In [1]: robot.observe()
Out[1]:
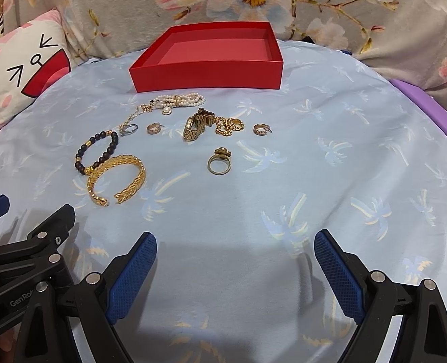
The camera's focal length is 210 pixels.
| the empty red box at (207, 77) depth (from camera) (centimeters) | 28.6 |
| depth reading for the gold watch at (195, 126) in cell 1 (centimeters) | 21.8 |
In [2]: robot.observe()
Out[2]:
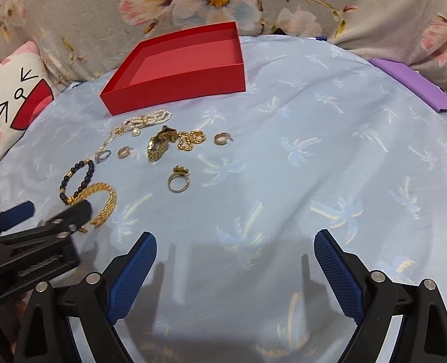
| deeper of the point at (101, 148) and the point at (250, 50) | point at (250, 50) |
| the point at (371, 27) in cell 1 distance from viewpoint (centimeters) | 33.6 |
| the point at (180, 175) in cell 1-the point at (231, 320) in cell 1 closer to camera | point at (231, 320) in cell 1 |
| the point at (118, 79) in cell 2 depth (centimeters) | 33.5 |
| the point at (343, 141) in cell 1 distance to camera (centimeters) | 20.9 |
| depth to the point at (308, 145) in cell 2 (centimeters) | 20.3 |
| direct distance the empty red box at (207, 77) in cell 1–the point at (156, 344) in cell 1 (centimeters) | 31.8 |
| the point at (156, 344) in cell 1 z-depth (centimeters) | 9.1 |
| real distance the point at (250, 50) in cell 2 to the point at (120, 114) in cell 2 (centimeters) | 29.3 |
